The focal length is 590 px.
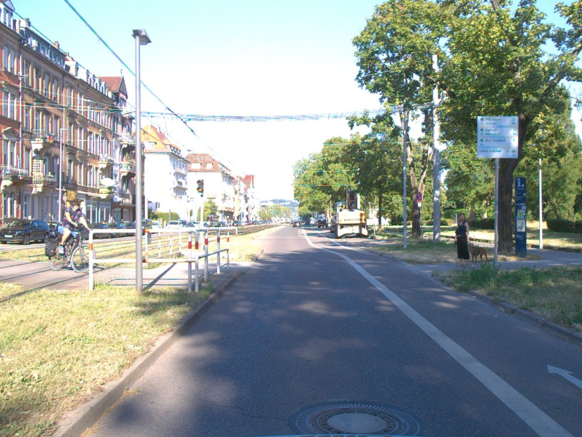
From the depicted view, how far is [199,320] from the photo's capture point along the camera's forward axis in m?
8.89

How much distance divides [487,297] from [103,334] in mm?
7505

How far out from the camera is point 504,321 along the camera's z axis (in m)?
9.30

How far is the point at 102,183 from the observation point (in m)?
69.8

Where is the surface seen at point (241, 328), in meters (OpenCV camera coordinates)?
(-0.70, 1.49, 8.48)

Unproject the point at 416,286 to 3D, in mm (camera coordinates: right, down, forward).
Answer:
(2977, 1536, 13958)

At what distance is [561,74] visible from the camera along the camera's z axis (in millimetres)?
19262

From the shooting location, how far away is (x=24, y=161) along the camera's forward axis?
50940 mm

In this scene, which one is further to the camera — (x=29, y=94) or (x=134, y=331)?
(x=29, y=94)

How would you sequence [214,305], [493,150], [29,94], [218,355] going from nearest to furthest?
1. [218,355]
2. [214,305]
3. [493,150]
4. [29,94]

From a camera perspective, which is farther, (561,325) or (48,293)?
(48,293)

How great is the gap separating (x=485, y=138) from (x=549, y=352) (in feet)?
28.5

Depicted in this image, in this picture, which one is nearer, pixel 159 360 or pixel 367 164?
pixel 159 360

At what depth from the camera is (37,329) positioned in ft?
24.3

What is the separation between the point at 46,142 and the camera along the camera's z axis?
181 feet

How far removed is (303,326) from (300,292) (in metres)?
3.99

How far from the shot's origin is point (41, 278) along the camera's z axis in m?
14.4

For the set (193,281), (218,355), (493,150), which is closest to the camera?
(218,355)

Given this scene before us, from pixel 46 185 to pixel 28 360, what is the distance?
51.2 meters

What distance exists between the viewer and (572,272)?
14.9 m

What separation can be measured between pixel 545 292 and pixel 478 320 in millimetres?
2524

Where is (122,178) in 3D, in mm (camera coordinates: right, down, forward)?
(-22203, -4983, 79359)

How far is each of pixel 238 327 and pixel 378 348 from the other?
223 cm
